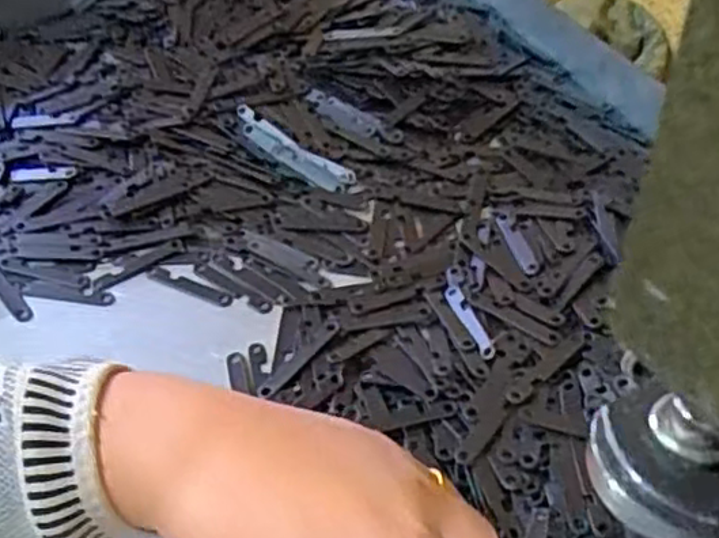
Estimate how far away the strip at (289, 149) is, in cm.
49.8
